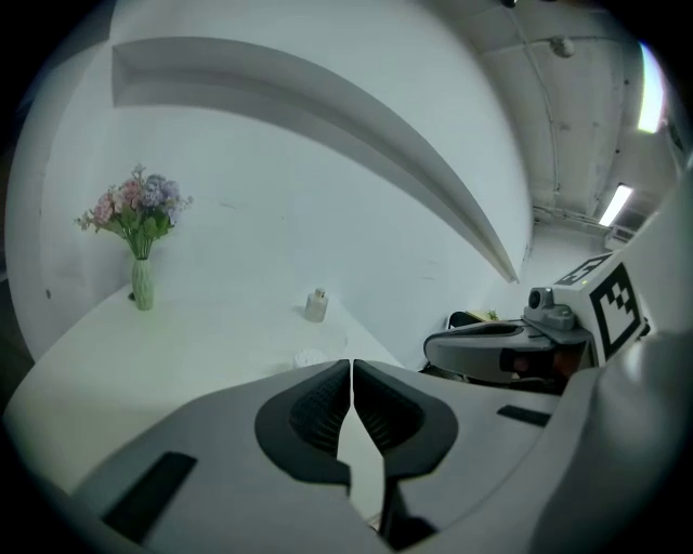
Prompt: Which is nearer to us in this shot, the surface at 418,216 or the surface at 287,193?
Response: The surface at 287,193 is closer.

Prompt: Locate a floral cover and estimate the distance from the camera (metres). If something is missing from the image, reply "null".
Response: null

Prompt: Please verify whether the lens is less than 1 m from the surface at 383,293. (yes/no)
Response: yes

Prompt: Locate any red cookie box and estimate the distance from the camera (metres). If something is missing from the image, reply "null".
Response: null

